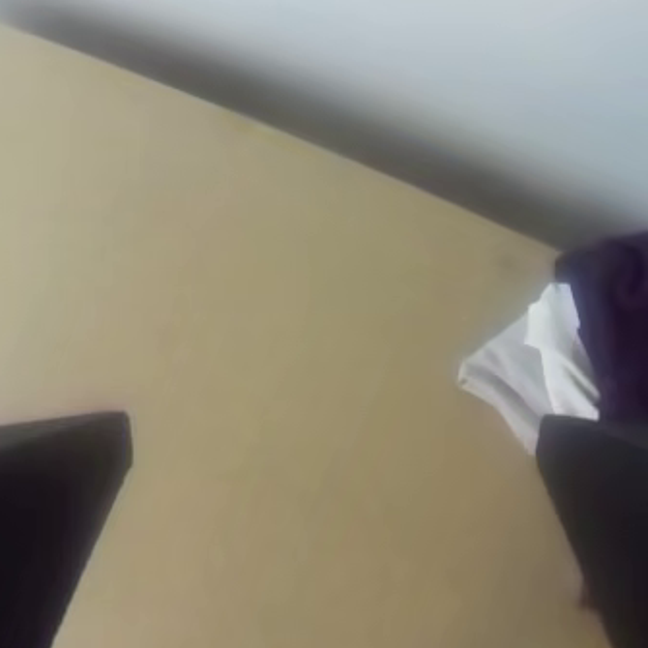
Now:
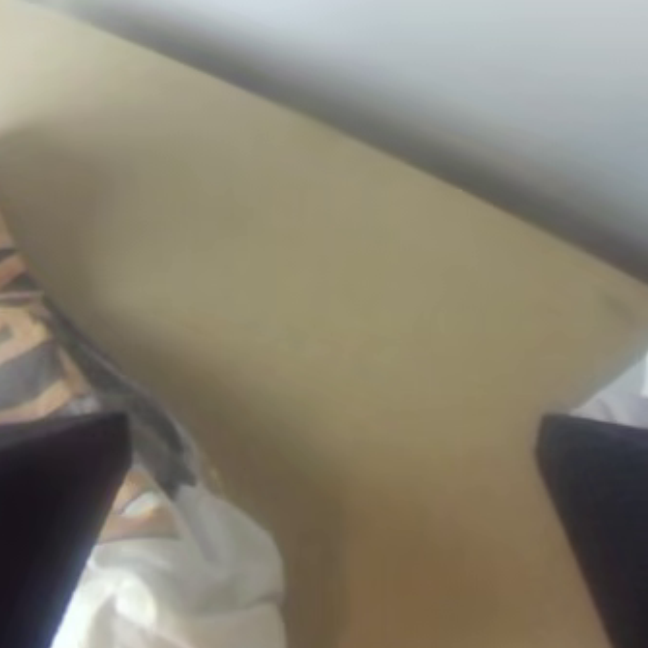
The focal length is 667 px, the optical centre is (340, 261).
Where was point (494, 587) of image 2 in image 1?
[401, 519]
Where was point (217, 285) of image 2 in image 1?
[148, 271]
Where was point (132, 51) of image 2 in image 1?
[61, 57]
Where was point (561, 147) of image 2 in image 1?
[464, 117]
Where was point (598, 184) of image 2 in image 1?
[501, 149]
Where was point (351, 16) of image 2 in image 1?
[262, 6]
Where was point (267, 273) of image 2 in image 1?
[191, 257]
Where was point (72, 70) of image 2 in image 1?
[7, 80]
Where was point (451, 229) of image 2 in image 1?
[354, 205]
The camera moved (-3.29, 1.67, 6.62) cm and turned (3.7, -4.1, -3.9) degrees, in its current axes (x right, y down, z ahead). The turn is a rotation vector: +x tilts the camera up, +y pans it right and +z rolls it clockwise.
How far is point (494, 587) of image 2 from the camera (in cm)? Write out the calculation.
Match in image 1: (401, 519)
Lens distortion: too large to triangulate
Estimated depth: about 36.6 cm
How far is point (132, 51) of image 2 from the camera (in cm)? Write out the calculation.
Match in image 1: (61, 57)
Lens distortion: too large to triangulate
Estimated depth: about 67.7 cm
